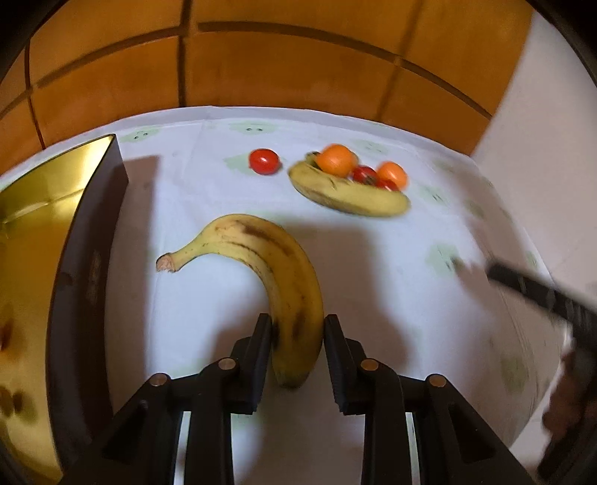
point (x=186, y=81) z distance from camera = 27.1 cm
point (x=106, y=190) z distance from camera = 12.3 cm
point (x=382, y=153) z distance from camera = 31.1 cm
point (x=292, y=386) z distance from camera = 11.1 cm
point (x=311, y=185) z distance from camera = 19.2 cm
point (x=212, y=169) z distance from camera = 20.9 cm
